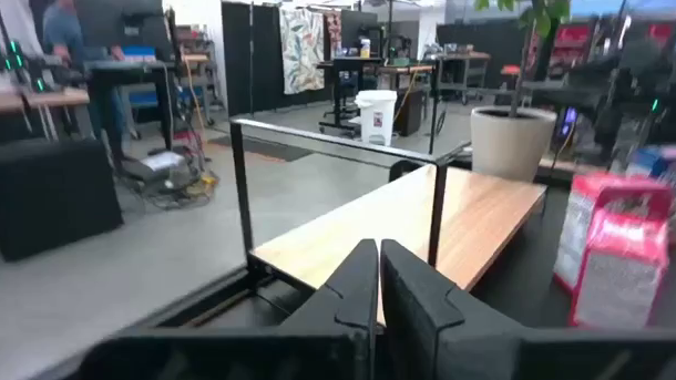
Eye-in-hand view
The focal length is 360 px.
Of the person @ <65, 34> and the shelf @ <370, 222>, is the latter farther from the camera?
(A) Yes
(B) No
Answer: (B)
If you stretched a string from the person @ <65, 34> straight to the shelf @ <370, 222>, how long would it be?
(A) 6.1 ft
(B) 3.4 ft
(C) 19.9 ft
(D) 11.0 ft
Answer: (D)
Is the spot at pixel <288, 214> less than 20 ft away from where the picture was taken?
(A) Yes
(B) No
Answer: (A)
From where this photo was taken, how far away is the spot at pixel <194, 240>?
(A) 3.7 ft
(B) 14.2 ft
(C) 7.3 ft
Answer: (C)
